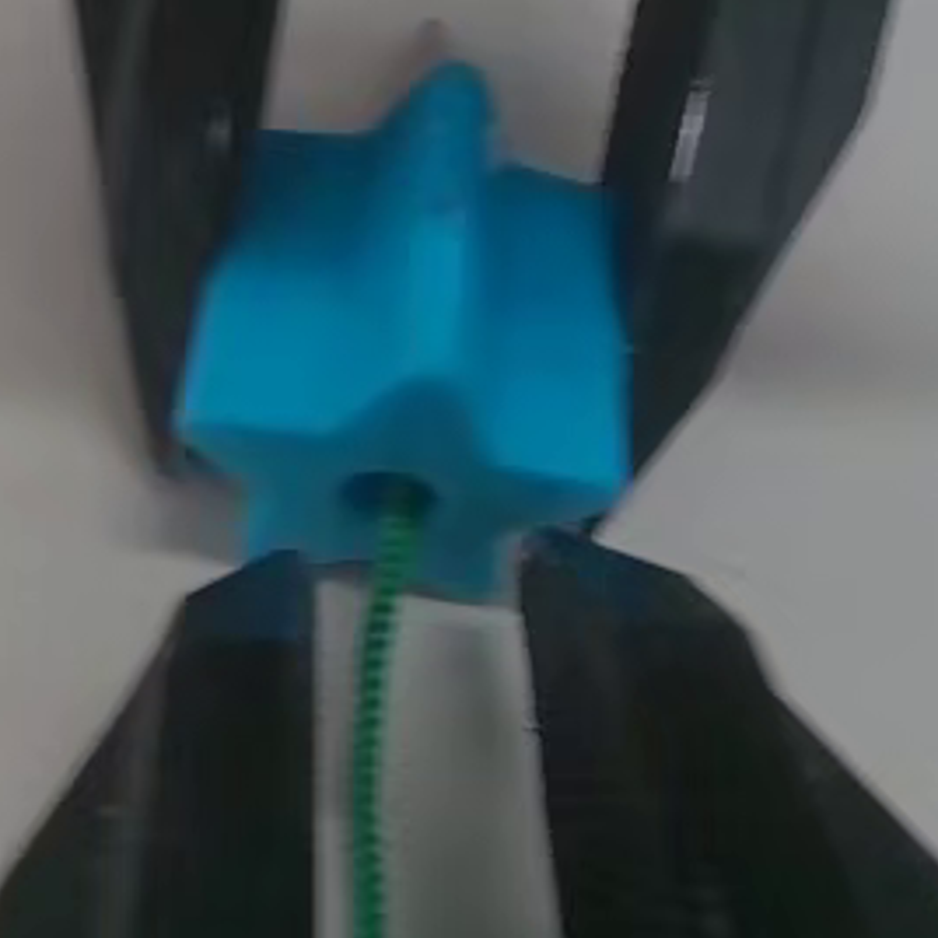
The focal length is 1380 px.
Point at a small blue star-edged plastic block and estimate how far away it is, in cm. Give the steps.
Location: (411, 299)
Edges: (213, 275), (623, 366)
Apparent size = √((623 - 213)² + (366 - 275)²) = 420 px
True size ≈ 3.1 cm
Depth = focal length · true size / apparent size = 1380 · 3.1 / 420 = 10.2 cm
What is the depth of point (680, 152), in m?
0.099
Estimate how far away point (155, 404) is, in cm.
11.1
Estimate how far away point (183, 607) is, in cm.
8.7
